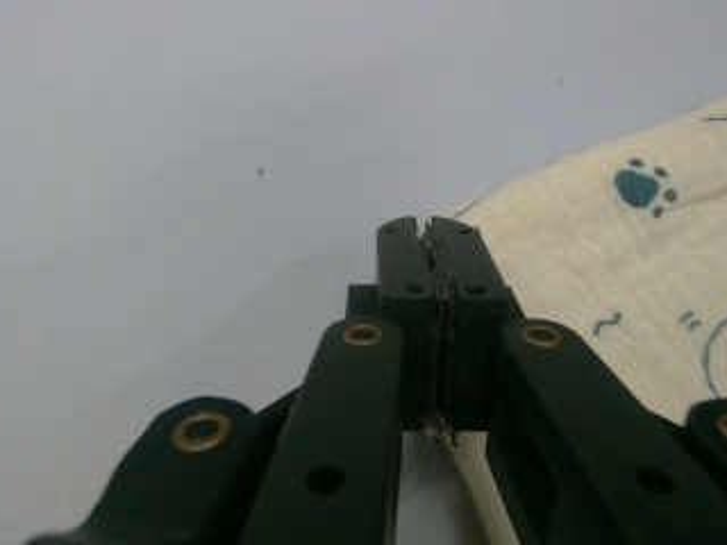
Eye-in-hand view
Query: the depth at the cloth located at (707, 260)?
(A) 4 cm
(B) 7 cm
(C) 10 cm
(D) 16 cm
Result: C
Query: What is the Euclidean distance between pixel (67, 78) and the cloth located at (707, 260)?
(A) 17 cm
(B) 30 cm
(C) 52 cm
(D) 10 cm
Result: A
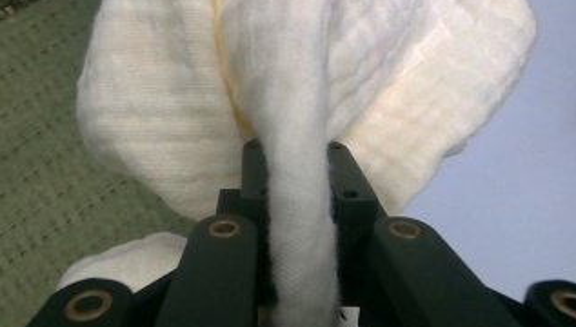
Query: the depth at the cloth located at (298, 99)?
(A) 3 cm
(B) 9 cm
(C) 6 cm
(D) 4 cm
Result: B
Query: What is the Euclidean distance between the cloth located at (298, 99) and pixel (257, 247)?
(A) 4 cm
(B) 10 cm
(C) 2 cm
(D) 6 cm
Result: A
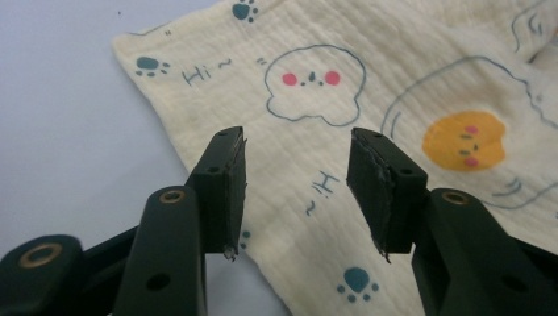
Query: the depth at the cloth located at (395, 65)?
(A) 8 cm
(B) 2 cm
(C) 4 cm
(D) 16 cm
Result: D
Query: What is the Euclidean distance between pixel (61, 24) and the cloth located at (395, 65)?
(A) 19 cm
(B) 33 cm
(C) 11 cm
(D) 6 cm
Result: A
